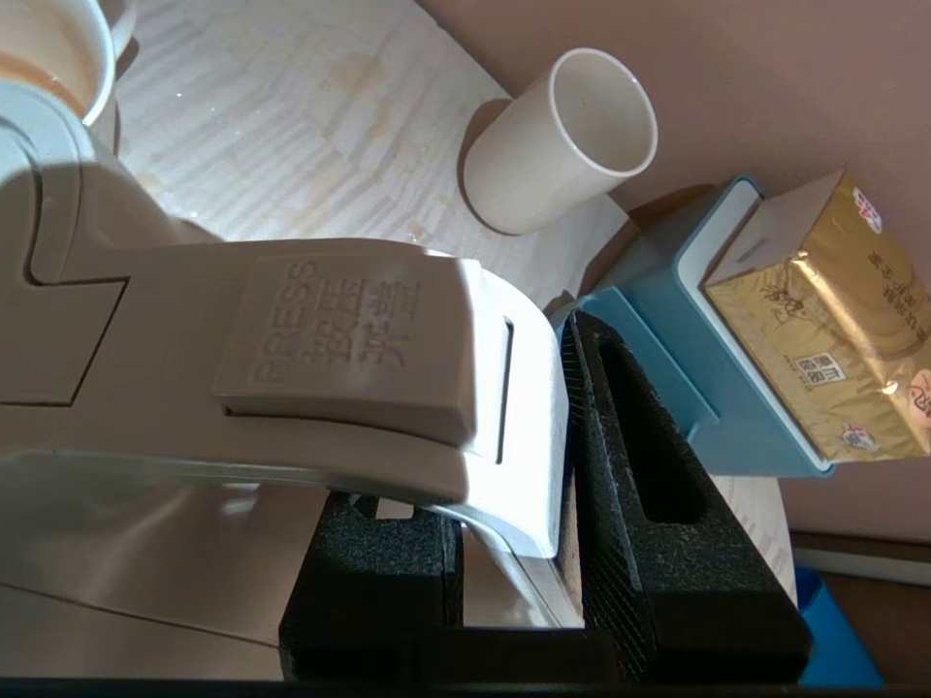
How wide must the gripper open to fit around the plain white tumbler?
(A) 6.5 cm (B) 4.3 cm (C) 10.0 cm
A
depth from camera for the gold foil packet
(A) 90.5 cm (B) 44.3 cm (C) 31.0 cm (D) 63.3 cm
C
How long do you think the plain white tumbler is?
(A) 20.4 cm (B) 60.7 cm (C) 11.9 cm (D) 35.2 cm
C
between the blue holder and the plain white tumbler which is further from camera
(A) the plain white tumbler (B) the blue holder
B
